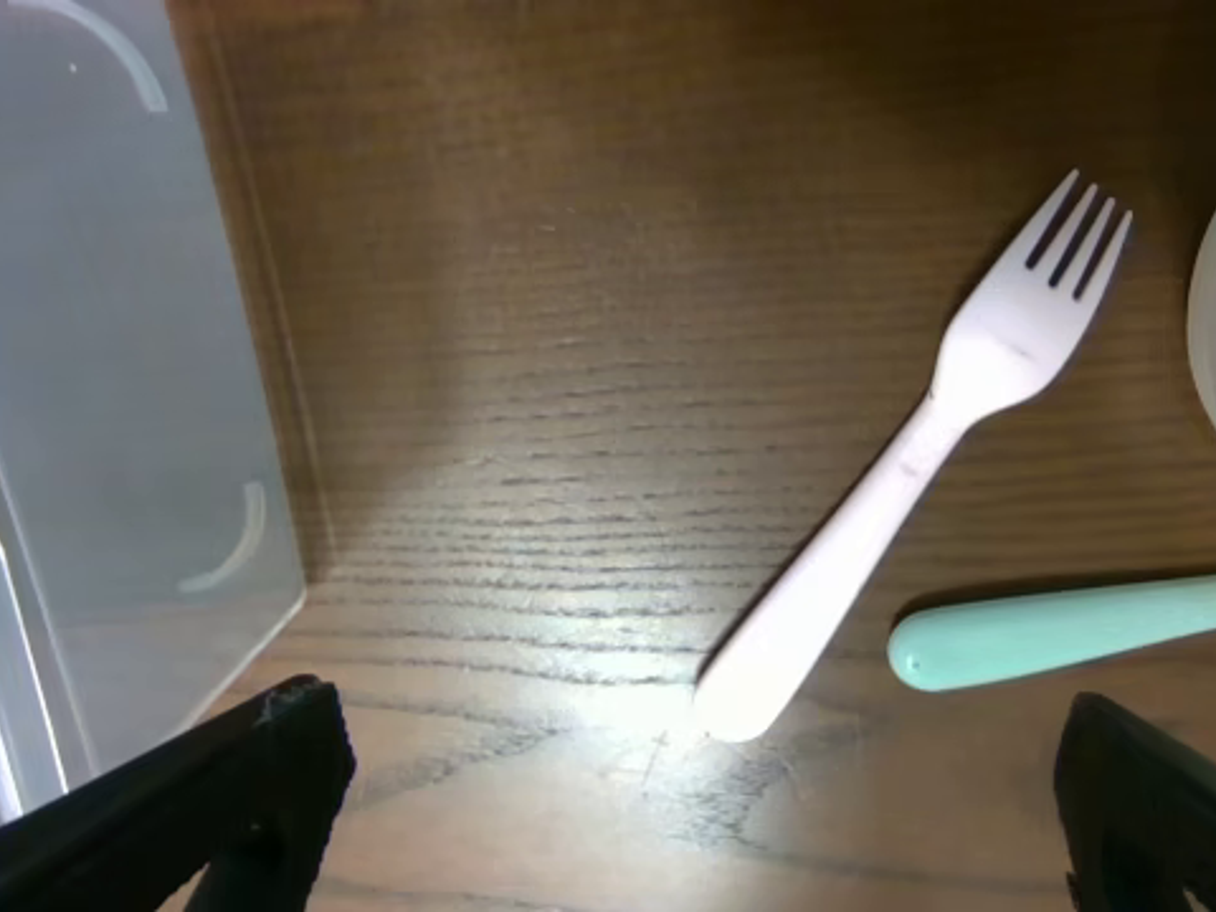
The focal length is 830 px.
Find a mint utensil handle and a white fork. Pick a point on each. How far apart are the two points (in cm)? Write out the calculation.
Mint utensil handle: at (1103, 629), depth ≈ 20.1 cm
White fork: at (915, 469), depth ≈ 19.5 cm
Offset in the image plane ≈ 6.2 cm
Depth offset = 20.1 - 19.5 = 0.6 cm
Total distance = √(offset in the image plane² + depth offset²) = √(6.2² + 0.6²) = 6.2 cm
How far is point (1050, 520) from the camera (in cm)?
19.9
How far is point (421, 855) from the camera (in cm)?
24.0
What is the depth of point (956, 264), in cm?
18.5
